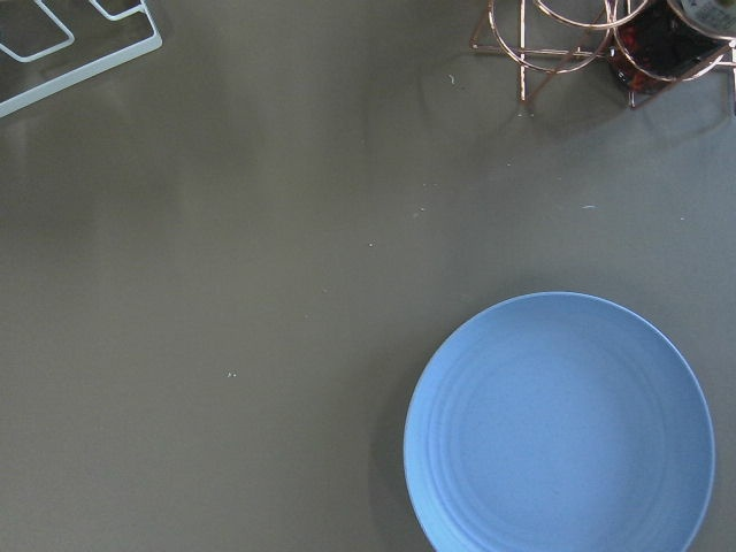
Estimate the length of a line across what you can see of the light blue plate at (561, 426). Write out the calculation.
Physical size ≈ 22.1 cm
Opposite edges: (406, 422), (711, 422)
Size in pixels = 711 − 406 = 305 px
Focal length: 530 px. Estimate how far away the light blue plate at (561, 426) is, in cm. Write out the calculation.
Depth = focal length × physical size ÷ size in pixels = 530 × 22.1 ÷ 305 = 38.4 cm
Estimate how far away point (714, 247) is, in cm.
40.7
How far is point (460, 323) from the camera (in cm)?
40.3
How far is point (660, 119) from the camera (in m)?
0.414
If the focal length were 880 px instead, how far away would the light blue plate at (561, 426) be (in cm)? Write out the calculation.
Depth = focal length × physical size ÷ size in pixels = 880 × 22.1 ÷ 305 = 63.8 cm
